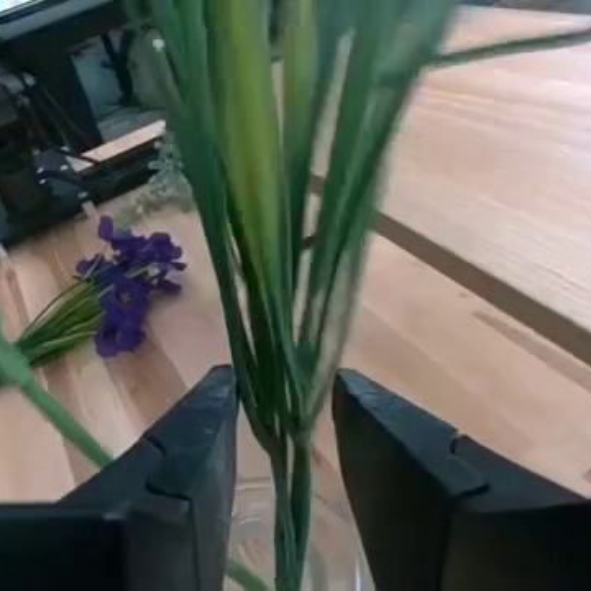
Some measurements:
Determine if the end effector, advanced 4 cm along its pointing direction, would still be short of the vase at 335,563.
A: Yes B: No
-> A
sideways + vertical offset from gripper axis to the vase at 335,563
A: right by 3 cm and up by 15 cm B: left by 3 cm and down by 15 cm C: right by 3 cm and down by 15 cm D: left by 3 cm and up by 15 cm
-> C
